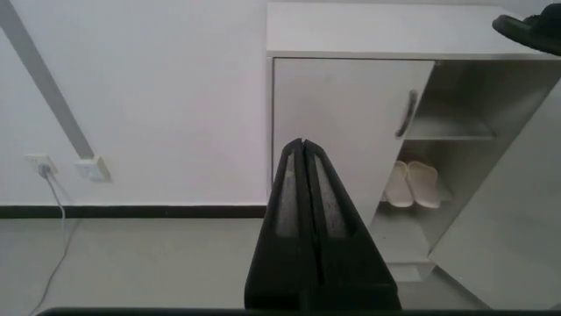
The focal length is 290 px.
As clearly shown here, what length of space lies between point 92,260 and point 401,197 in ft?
3.192

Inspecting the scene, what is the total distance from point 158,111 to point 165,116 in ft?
0.068

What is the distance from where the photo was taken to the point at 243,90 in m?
0.724

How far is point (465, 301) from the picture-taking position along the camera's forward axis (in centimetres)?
88.9

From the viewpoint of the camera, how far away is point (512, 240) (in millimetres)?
612

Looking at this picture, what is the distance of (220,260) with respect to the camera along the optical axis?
949 millimetres

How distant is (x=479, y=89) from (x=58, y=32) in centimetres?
93.6

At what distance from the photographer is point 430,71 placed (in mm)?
418

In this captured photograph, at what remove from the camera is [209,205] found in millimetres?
1017

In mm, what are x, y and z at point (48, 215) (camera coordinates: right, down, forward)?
(-841, 199, 1039)

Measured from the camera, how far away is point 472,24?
50.3cm

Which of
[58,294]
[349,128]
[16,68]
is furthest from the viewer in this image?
[58,294]

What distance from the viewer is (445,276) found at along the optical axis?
940mm

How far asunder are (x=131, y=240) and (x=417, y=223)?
0.954 m

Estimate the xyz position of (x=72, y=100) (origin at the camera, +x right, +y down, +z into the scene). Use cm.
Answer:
(-53.0, -15.4, 73.1)

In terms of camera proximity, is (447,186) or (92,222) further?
(92,222)

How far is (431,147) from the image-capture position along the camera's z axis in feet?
2.740

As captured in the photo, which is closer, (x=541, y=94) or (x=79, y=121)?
(x=541, y=94)

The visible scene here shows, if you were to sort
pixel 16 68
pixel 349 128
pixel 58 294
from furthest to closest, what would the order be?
pixel 58 294, pixel 16 68, pixel 349 128

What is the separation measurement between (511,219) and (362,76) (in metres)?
0.474

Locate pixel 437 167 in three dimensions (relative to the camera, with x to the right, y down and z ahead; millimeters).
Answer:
(441, 18, 799)

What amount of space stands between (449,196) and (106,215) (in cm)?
111.2

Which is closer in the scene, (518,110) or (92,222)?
(518,110)
